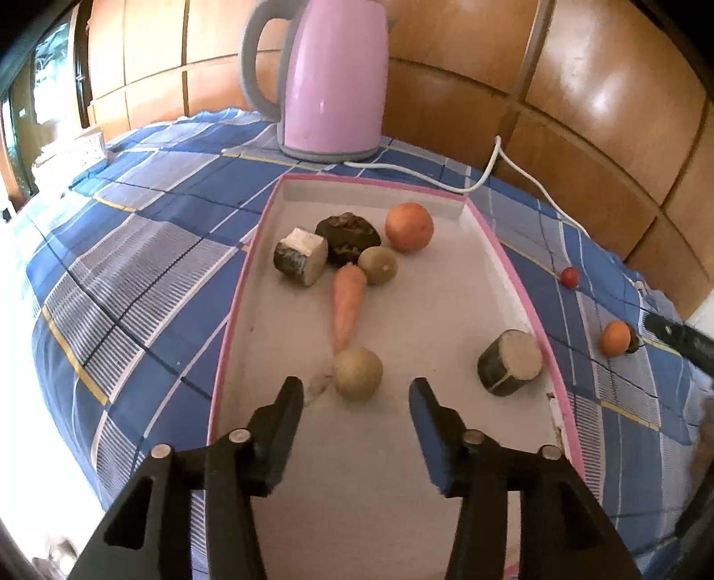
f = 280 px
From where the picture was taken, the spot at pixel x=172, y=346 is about 0.139 m away.
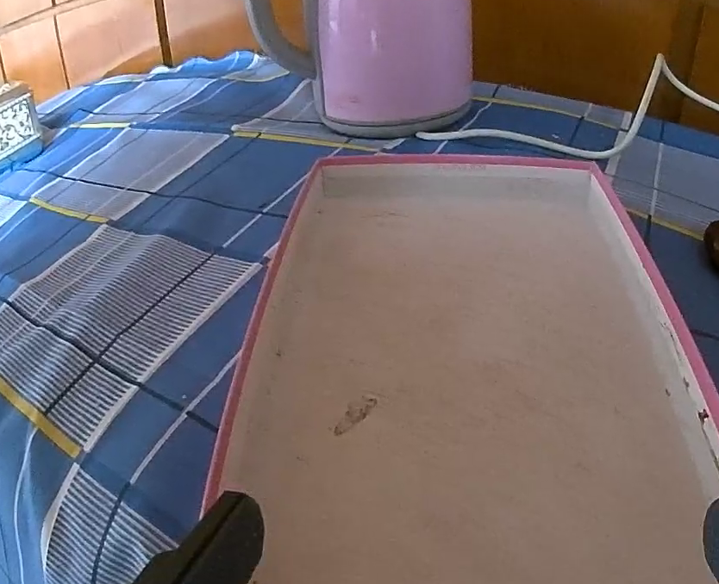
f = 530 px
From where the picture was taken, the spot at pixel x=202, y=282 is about 0.307 m away.
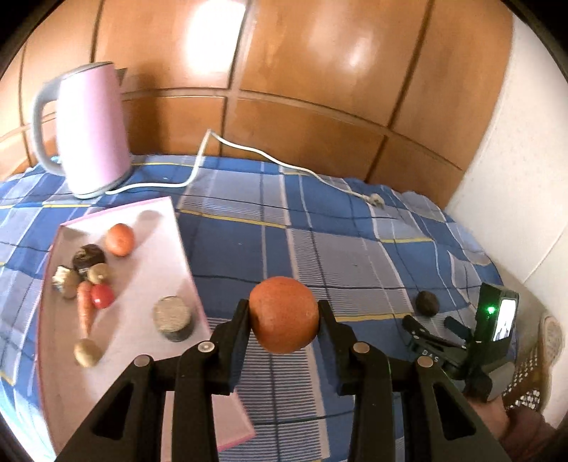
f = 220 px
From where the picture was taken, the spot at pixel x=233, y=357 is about 0.073 m away.
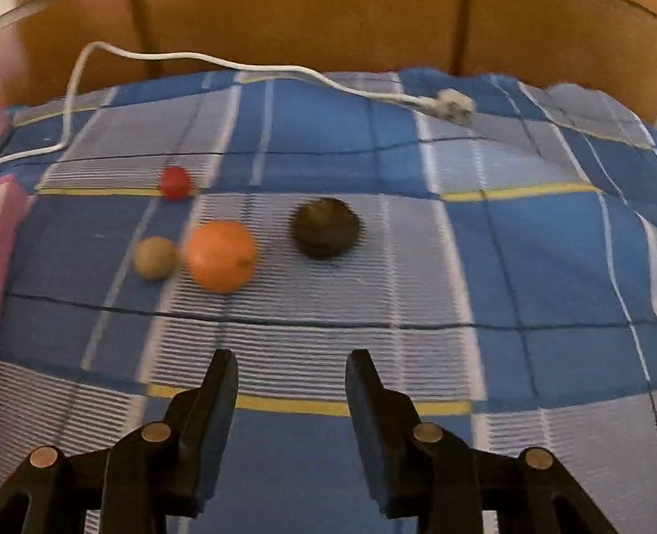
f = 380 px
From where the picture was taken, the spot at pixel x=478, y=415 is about 0.168 m away.
